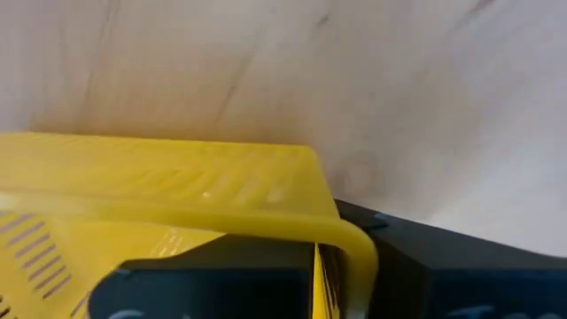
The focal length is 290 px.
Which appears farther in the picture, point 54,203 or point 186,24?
point 186,24

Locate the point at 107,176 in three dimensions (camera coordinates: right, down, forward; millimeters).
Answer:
(-51, 4, 82)

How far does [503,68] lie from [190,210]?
0.113 m

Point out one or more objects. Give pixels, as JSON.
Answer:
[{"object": "yellow basket", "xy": [178, 190]}]

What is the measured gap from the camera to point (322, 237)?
0.212 feet

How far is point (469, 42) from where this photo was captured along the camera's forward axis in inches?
3.77

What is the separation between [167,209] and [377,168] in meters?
0.089

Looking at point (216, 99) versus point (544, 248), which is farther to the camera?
point (544, 248)

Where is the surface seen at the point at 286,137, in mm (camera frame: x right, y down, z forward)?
(0, -10, 120)

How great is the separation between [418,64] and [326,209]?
0.065m

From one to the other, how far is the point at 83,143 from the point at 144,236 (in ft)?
0.185

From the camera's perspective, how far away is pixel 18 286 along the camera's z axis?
0.136 meters

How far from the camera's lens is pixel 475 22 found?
0.093 meters

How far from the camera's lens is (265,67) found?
10.6 centimetres

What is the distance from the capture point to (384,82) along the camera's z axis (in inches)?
4.14

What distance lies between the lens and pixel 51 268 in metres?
0.151

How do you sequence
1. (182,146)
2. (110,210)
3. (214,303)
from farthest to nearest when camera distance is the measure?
(182,146), (110,210), (214,303)

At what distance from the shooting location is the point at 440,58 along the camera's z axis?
0.325 ft
